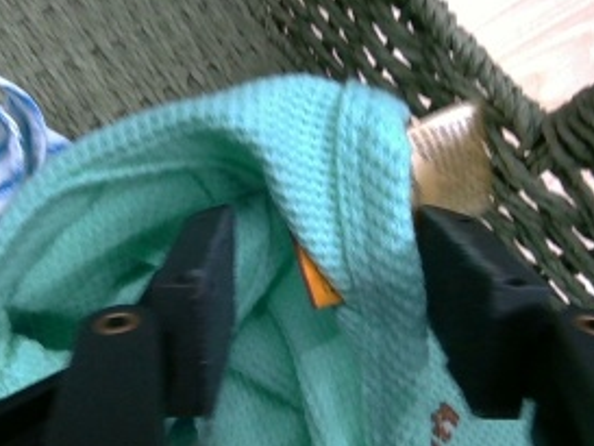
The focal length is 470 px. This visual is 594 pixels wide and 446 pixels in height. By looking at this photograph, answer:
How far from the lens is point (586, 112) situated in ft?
0.293

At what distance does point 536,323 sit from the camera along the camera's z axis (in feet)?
0.229

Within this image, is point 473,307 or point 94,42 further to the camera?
point 94,42

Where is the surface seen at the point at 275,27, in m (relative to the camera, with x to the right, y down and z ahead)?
(-0.008, -0.074, 0.177)

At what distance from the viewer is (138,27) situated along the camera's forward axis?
6.78 inches

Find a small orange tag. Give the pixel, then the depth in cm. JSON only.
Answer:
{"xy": [318, 283], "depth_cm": 9.3}

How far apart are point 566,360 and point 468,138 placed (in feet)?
0.202

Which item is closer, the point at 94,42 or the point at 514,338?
the point at 514,338

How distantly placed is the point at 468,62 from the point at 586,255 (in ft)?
0.176

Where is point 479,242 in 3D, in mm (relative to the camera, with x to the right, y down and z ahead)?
(31, 3, 82)

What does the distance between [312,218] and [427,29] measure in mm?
58

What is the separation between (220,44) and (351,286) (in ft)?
0.399

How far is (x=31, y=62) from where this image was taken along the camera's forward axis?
6.38 inches

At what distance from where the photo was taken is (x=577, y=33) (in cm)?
20.8

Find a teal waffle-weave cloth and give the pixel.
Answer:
[151, 190]

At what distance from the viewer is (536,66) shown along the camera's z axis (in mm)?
200

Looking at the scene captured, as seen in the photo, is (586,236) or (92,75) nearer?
(586,236)

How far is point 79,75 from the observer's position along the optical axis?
0.163 meters

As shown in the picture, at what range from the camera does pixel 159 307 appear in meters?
0.070
